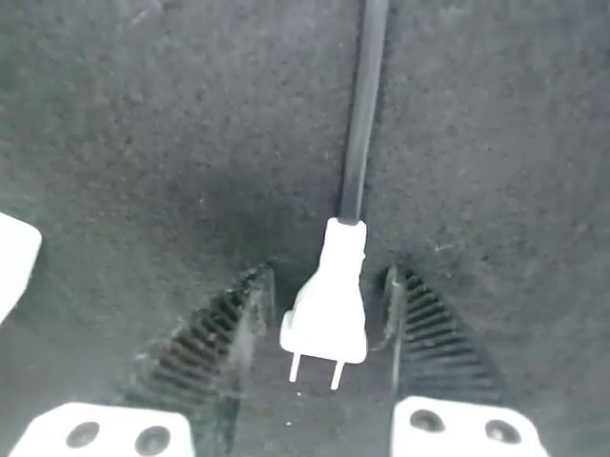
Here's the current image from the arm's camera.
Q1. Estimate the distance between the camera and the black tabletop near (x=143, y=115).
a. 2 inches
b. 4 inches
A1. b. 4 inches

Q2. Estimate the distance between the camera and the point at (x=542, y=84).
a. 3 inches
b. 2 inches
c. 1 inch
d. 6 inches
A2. a. 3 inches

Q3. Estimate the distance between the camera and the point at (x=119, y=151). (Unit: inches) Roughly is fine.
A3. 4 inches.

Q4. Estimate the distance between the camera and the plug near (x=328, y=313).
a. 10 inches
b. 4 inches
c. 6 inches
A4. b. 4 inches

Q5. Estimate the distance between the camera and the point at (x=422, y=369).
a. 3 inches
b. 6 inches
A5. a. 3 inches

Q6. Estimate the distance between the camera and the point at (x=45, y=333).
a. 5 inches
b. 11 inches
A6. a. 5 inches

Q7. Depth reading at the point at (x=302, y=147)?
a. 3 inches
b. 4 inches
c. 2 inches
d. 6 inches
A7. b. 4 inches

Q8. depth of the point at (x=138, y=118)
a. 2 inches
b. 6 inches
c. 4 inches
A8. c. 4 inches

